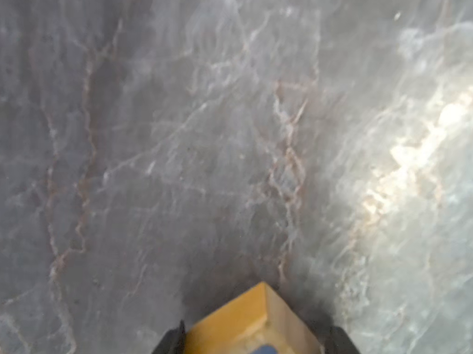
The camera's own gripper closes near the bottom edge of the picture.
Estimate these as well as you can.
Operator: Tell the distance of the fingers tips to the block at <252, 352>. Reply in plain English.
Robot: The separation between the fingertips and the block at <252, 352> measures 1.3 centimetres.
